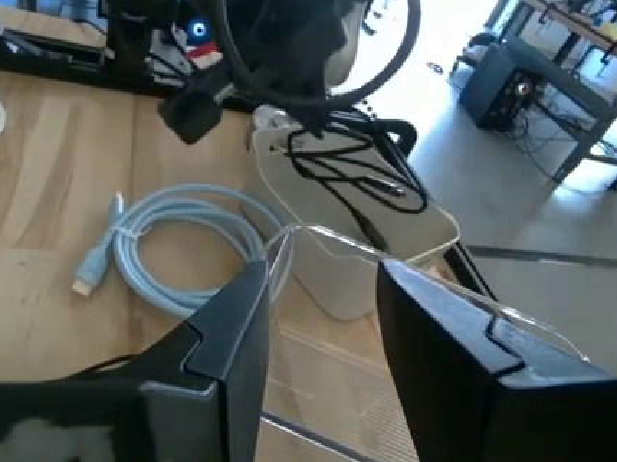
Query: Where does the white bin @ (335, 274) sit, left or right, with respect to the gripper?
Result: I'd say right.
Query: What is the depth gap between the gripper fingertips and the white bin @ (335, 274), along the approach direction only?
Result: 0.249 m in the pointing direction.
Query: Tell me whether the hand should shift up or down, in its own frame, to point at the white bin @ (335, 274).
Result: Move down.
